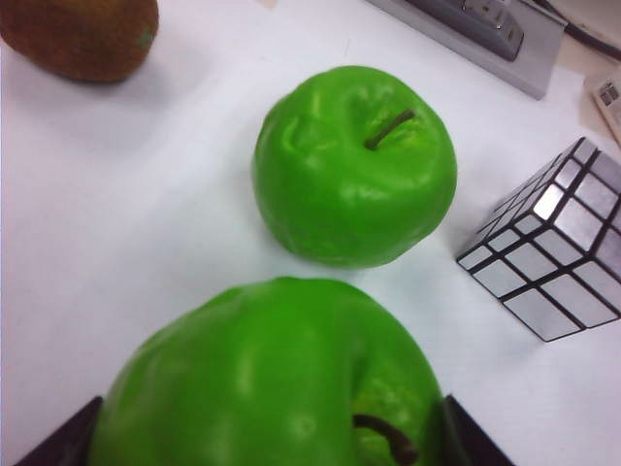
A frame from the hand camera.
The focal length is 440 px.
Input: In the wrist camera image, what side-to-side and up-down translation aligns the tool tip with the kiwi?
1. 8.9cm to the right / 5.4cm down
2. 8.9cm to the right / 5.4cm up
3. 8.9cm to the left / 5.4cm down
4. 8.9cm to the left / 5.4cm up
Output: 4
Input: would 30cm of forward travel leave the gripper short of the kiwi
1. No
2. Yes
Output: 1
